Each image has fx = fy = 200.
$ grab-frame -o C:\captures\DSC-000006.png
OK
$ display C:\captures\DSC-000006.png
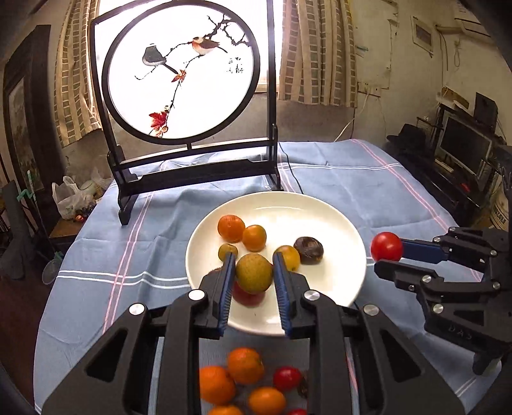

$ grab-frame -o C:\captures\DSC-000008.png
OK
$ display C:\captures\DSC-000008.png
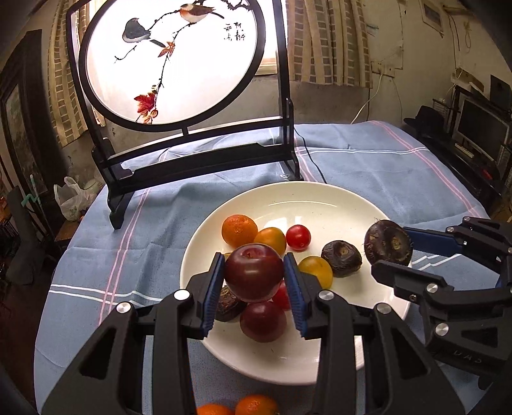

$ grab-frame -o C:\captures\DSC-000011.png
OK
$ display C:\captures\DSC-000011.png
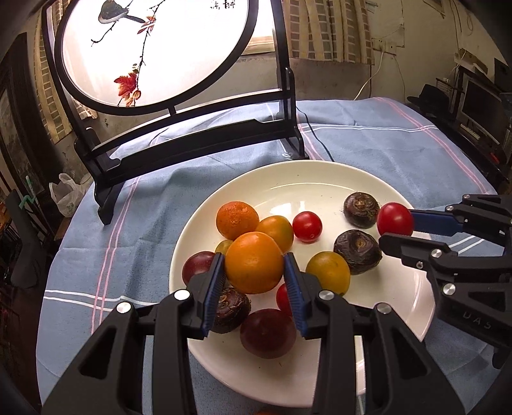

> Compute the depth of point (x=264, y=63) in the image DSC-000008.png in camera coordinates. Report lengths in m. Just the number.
0.766
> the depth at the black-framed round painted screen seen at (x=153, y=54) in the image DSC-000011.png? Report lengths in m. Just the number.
0.173
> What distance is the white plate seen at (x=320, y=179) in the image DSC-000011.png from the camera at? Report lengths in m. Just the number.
0.233
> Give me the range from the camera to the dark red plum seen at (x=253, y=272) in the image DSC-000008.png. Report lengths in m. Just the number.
0.106
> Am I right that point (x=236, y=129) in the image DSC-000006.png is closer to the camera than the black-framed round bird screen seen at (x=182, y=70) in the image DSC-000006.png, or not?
nope
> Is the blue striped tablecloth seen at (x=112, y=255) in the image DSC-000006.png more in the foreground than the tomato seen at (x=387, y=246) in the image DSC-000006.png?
nope
